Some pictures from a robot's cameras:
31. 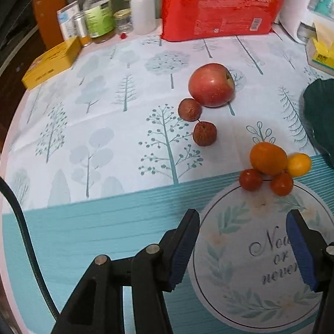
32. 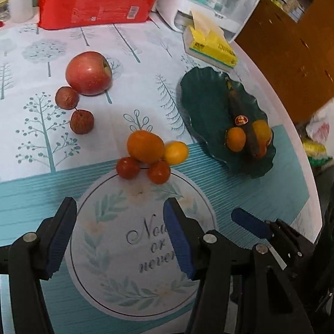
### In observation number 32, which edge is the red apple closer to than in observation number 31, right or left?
Left.

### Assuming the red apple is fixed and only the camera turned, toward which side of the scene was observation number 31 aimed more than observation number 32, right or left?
Left.

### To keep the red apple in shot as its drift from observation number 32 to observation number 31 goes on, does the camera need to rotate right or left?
Right.

